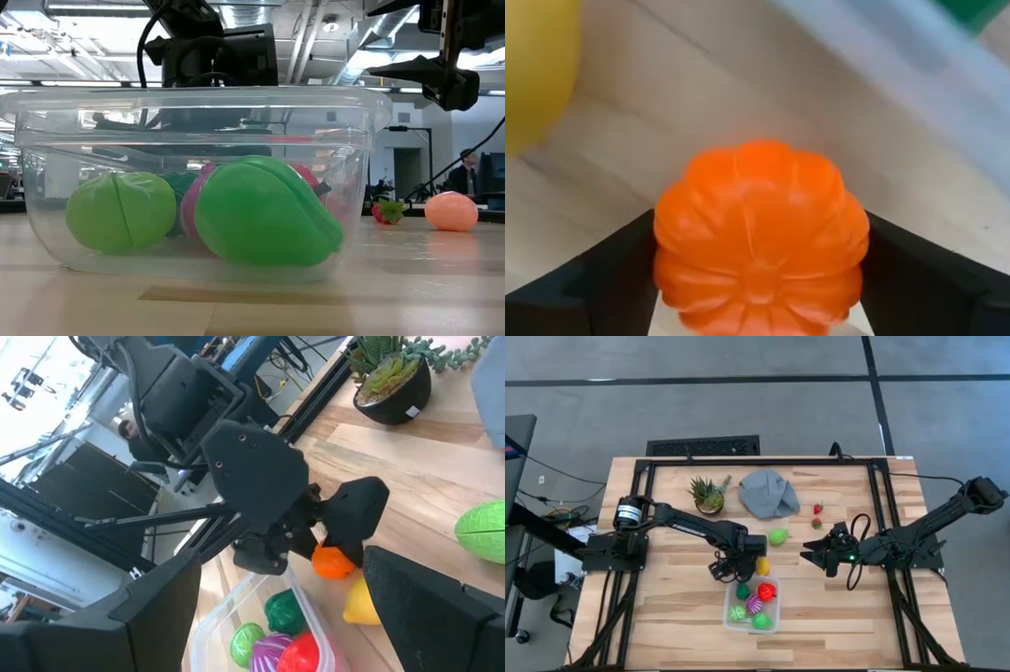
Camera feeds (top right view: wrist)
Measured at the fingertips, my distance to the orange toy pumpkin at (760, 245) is 3 centimeters.
